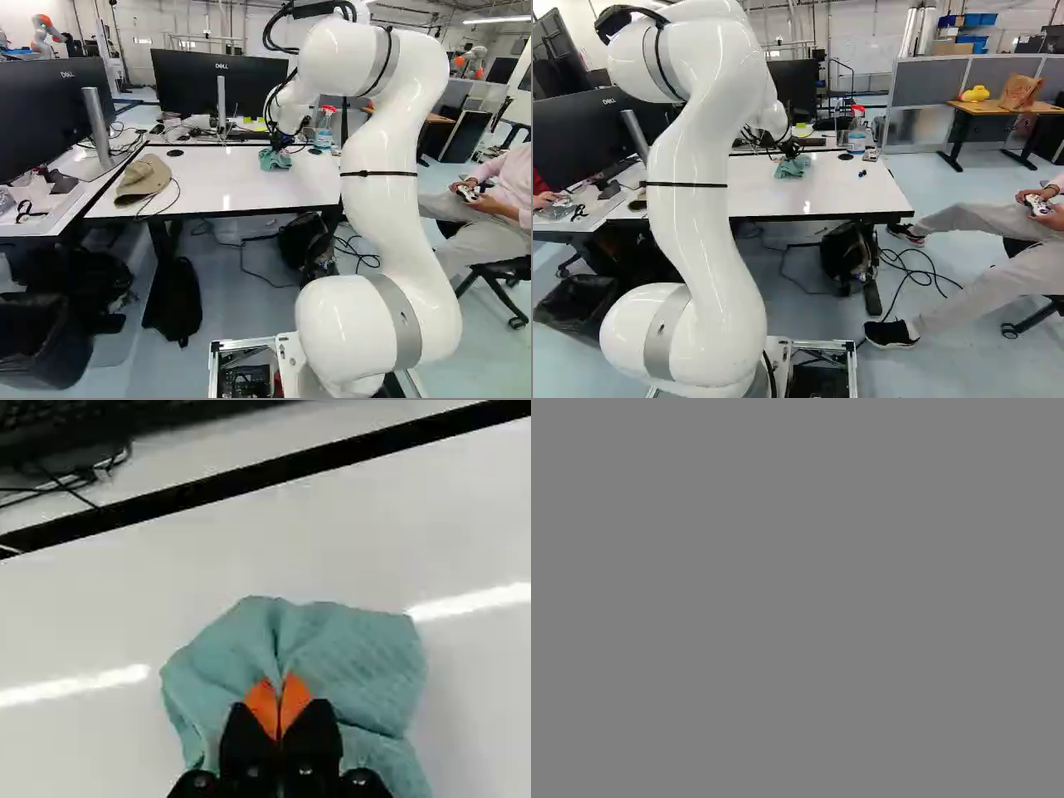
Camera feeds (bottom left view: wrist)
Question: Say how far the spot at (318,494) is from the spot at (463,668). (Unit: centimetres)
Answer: The 3D distance between the spot at (318,494) and the spot at (463,668) comes to 18.8 centimetres.

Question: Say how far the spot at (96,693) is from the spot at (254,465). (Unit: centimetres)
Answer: The 3D distance between the spot at (96,693) and the spot at (254,465) comes to 24.6 centimetres.

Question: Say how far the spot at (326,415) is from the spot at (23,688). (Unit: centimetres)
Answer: The 3D distance between the spot at (326,415) and the spot at (23,688) comes to 36.9 centimetres.

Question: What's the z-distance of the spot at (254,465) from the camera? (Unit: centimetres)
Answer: In camera coordinates, the spot at (254,465) has a depth of 34.3 centimetres.

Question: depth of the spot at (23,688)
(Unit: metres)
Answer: The spot at (23,688) has a depth from the camera of 0.289 metres.

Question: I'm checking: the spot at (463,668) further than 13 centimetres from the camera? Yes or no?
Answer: Yes

